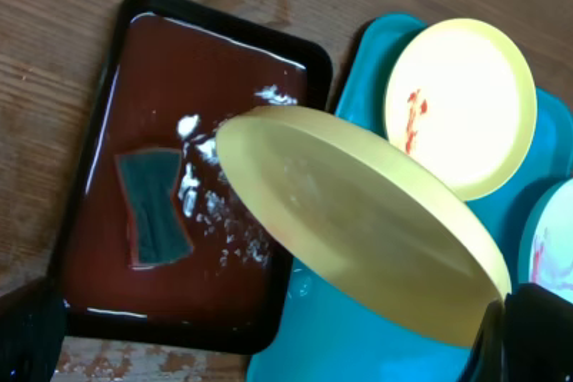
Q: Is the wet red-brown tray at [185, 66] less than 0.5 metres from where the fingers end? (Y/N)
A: Y
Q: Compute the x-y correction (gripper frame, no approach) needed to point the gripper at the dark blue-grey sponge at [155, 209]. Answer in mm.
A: It's 111 millimetres left and 153 millimetres down.
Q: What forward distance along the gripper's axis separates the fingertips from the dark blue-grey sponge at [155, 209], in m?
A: 0.253 metres more.
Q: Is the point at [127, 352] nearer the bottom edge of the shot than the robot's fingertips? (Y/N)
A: Y.
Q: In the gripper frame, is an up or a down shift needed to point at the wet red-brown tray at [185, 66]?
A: It's down.
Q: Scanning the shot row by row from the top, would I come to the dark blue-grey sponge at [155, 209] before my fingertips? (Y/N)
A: Y.
